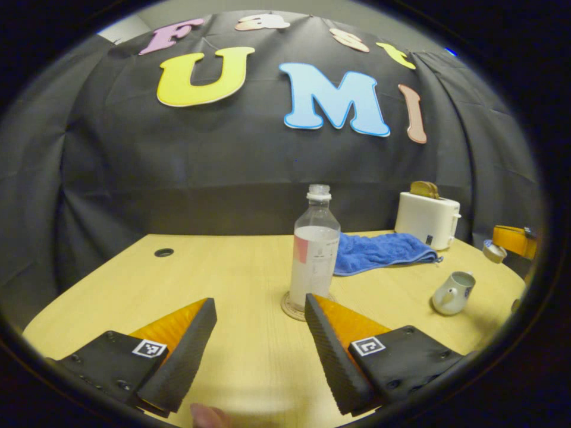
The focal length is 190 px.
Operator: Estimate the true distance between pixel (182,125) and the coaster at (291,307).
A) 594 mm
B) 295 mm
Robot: A
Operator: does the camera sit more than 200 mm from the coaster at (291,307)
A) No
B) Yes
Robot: B
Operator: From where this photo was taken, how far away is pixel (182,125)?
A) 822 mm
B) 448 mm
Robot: B
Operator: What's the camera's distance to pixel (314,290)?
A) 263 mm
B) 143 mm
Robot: A
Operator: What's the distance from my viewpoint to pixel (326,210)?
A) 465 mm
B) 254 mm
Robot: B
